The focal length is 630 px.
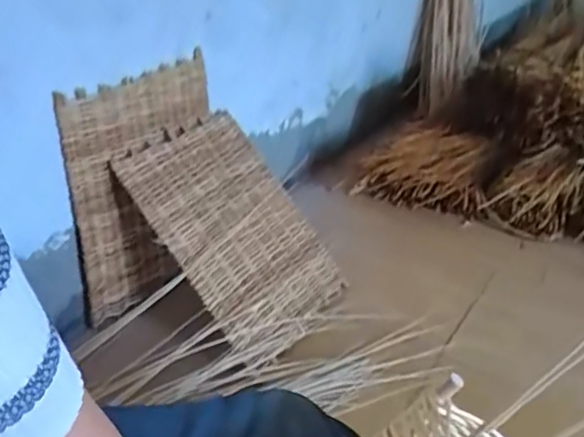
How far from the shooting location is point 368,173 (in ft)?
5.265

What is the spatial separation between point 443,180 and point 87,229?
856 mm

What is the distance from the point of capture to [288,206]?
128.8 cm

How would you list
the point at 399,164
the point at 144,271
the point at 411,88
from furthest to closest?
the point at 411,88
the point at 399,164
the point at 144,271

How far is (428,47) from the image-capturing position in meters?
1.912

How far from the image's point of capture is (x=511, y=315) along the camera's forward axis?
133.2cm

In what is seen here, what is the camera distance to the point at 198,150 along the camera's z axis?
1192 millimetres

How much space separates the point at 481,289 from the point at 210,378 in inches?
24.40

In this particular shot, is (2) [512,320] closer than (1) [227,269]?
No

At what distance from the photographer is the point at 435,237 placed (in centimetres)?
156.5

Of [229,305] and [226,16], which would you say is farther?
[226,16]

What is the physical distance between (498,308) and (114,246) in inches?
31.55

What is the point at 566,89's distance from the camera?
1.462m

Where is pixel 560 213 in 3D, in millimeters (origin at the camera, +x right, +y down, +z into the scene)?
(639, -11, 1491)

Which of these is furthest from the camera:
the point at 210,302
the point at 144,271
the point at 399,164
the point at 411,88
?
the point at 411,88

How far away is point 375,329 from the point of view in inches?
47.70

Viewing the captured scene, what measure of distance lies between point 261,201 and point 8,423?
3.180 ft

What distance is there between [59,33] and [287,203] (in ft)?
1.787

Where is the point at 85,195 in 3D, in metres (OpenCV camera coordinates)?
(-0.348, -0.040, 1.054)

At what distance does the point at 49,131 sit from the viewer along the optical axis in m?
1.001

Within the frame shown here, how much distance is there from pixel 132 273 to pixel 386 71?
113.0cm

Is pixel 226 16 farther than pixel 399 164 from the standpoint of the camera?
No

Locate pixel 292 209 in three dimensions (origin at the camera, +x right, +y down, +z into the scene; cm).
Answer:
(0.0, -1.8, 128.9)
